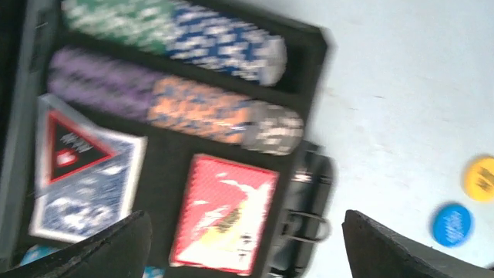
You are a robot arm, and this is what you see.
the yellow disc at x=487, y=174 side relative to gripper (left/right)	Right.
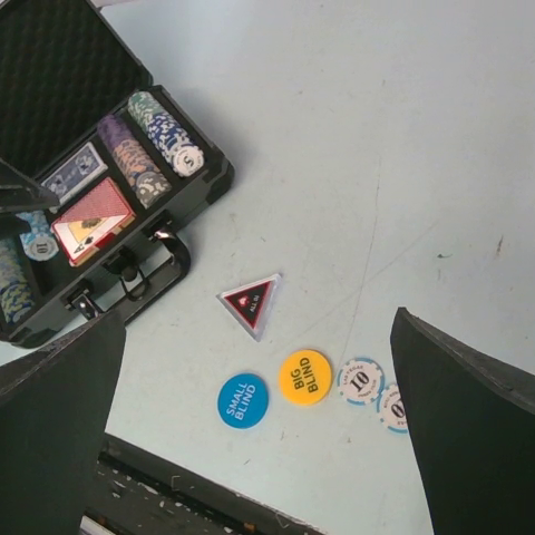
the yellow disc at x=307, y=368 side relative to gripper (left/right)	Right.
